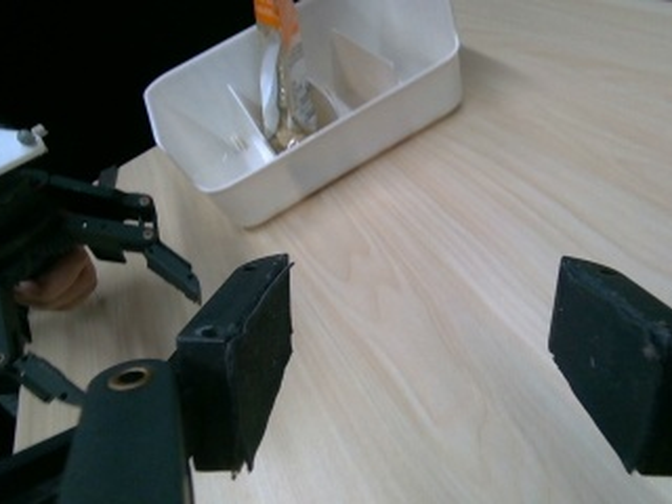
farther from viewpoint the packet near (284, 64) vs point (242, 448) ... The packet near (284, 64)
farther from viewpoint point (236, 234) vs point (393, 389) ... Point (236, 234)
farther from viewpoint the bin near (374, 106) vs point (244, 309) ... The bin near (374, 106)
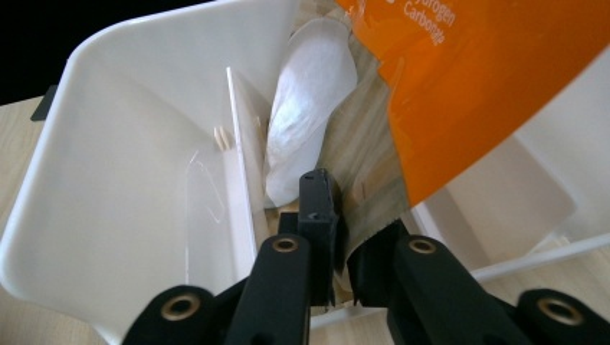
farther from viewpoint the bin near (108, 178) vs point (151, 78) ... Point (151, 78)
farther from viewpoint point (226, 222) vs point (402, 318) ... Point (226, 222)
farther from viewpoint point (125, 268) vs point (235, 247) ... Point (235, 247)
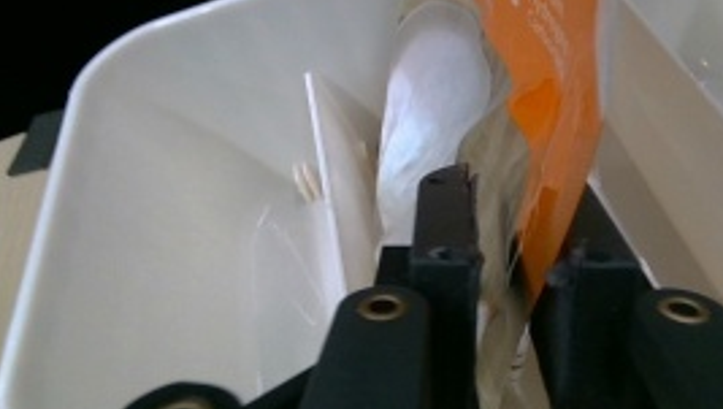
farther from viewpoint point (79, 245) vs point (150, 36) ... Point (150, 36)
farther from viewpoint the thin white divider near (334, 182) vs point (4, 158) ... Point (4, 158)
